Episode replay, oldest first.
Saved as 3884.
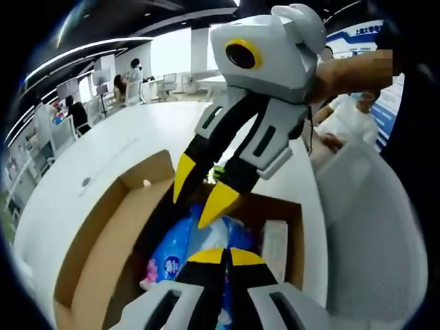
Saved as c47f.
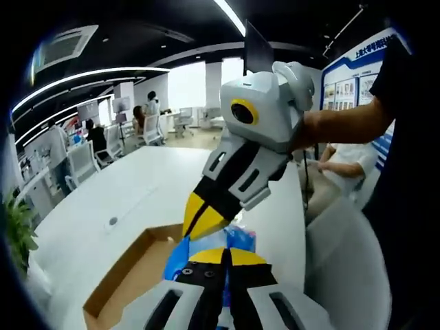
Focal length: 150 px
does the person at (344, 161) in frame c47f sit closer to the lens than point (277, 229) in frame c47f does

No

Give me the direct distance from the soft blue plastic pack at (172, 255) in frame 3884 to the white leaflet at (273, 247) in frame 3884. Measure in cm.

Somewhere around 10.5cm.

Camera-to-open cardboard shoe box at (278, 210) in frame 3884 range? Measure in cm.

About 16.0cm.

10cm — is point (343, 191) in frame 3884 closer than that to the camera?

No

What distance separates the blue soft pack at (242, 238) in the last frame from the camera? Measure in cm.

About 13.4cm from the camera.

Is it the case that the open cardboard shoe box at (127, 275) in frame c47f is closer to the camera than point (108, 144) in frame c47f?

Yes

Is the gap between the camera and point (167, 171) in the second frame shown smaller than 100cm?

Yes

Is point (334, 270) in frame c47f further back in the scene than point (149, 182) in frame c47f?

No

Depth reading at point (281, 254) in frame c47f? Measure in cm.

It's about 31.5cm away.

